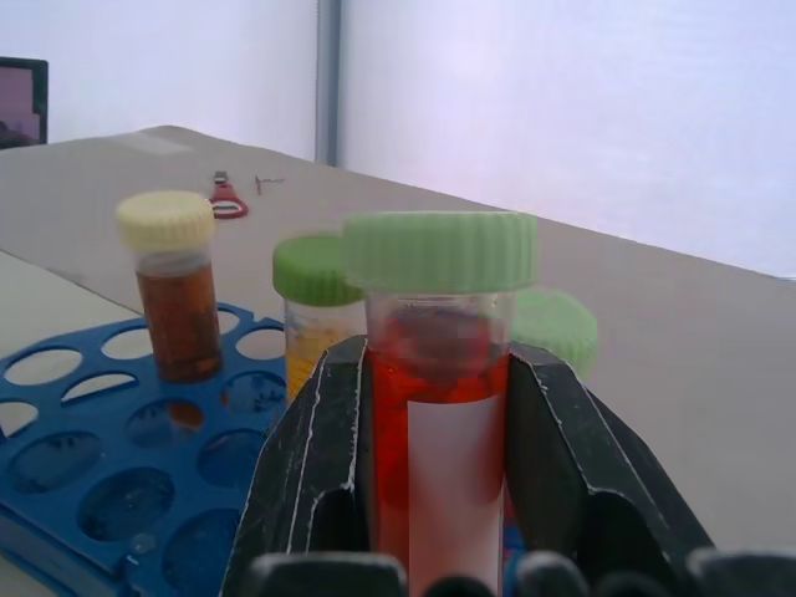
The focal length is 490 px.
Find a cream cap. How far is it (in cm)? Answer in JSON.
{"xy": [162, 220], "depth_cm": 17.4}
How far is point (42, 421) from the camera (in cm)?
17.2
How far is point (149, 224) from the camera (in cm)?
17.3
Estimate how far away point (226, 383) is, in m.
0.202
